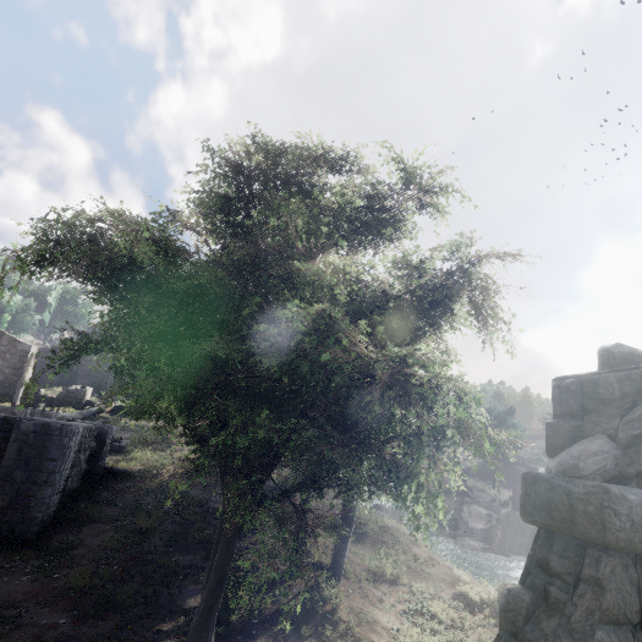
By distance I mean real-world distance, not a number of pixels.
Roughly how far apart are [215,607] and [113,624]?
2.82m

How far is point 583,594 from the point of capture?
2.28 meters

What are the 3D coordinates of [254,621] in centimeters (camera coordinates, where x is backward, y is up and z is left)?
(-868, -669, 143)

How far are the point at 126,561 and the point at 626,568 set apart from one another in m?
11.6

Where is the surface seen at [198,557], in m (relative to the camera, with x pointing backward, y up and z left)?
(-10.86, -6.49, 3.30)

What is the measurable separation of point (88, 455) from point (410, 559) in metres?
12.6

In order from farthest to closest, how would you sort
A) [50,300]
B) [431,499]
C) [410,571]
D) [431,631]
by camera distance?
1. [50,300]
2. [410,571]
3. [431,631]
4. [431,499]

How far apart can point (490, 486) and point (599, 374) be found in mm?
69135

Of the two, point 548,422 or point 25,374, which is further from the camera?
point 25,374

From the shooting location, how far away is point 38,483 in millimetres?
11309

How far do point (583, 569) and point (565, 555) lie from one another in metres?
0.18

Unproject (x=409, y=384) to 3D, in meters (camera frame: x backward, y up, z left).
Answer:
(-3.21, -0.53, -0.75)

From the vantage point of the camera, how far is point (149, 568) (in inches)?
404

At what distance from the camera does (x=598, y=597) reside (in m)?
2.18

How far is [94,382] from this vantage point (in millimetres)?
38951

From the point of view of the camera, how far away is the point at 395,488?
13.9 feet

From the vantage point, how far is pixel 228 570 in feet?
22.8

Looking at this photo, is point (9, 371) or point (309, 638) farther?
point (9, 371)

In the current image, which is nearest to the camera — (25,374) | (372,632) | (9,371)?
(372,632)

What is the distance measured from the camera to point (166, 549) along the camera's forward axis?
36.4ft

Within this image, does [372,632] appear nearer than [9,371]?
Yes

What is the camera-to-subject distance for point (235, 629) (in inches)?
327

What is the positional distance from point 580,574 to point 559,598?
0.21 m
